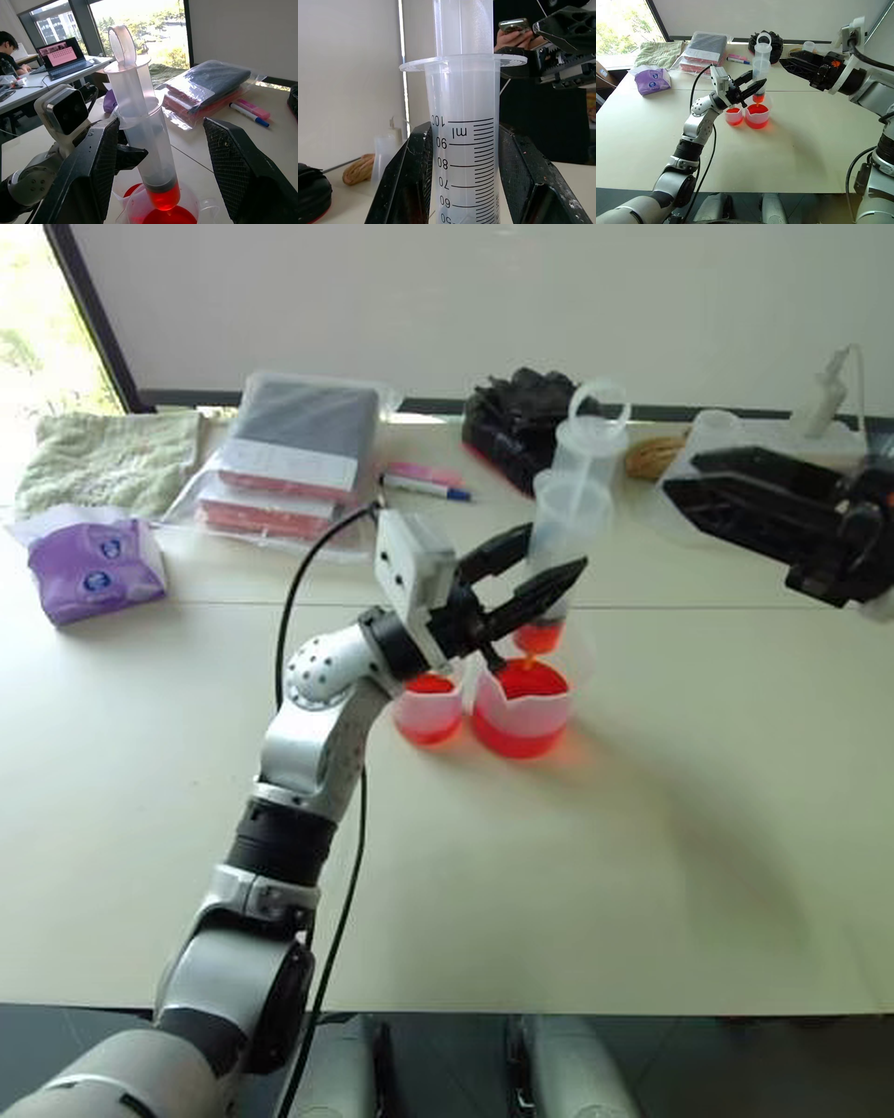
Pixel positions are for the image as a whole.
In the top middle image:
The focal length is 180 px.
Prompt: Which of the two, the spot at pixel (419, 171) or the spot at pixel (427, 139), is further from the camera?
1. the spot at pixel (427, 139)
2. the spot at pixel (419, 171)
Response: 1. the spot at pixel (427, 139)

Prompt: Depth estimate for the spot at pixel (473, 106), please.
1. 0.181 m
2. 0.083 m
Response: 2. 0.083 m

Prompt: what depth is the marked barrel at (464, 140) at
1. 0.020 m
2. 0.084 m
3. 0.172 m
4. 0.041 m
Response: 2. 0.084 m

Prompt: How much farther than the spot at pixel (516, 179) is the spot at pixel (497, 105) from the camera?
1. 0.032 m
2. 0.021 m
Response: 2. 0.021 m

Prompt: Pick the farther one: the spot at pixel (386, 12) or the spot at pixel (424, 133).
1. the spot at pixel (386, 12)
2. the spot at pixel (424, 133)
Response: 1. the spot at pixel (386, 12)

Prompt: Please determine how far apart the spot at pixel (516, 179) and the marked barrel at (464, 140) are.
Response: 0.027 m

